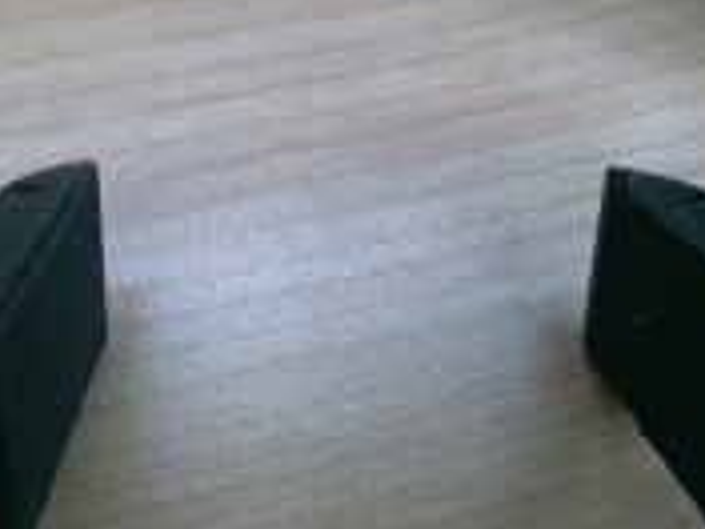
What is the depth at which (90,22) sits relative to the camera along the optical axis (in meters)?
0.127

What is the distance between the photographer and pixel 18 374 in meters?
0.066

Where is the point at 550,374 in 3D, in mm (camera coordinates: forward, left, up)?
(111, -24, -13)

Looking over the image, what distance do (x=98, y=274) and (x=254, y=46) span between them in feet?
0.175

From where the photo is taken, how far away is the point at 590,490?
106mm

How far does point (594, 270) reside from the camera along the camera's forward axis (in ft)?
0.314

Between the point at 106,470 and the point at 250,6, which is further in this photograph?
the point at 250,6

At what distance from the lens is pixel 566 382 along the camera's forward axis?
111mm

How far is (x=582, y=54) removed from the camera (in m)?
0.132

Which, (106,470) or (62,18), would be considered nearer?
(106,470)

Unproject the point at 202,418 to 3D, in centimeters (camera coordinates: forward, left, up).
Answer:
(10.5, 1.8, -1.8)

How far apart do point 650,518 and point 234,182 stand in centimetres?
6.5

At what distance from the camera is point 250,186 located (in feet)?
0.387

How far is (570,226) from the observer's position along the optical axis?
0.120 metres

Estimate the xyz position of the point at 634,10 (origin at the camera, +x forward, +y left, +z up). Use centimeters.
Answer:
(13.7, -4.4, 4.0)

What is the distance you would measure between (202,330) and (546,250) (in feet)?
0.152

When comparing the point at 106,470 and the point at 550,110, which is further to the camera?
the point at 550,110

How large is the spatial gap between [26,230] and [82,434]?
0.037m

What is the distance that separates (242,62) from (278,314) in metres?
0.040

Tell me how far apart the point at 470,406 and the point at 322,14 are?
2.46 inches

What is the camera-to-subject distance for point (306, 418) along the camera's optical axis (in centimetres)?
10.6
